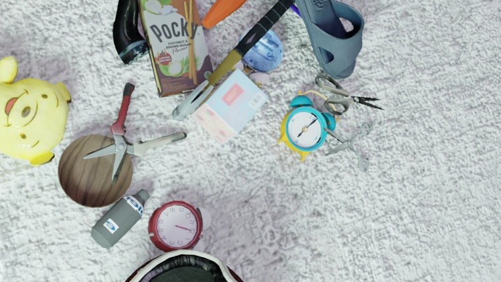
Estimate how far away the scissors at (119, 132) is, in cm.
100.8
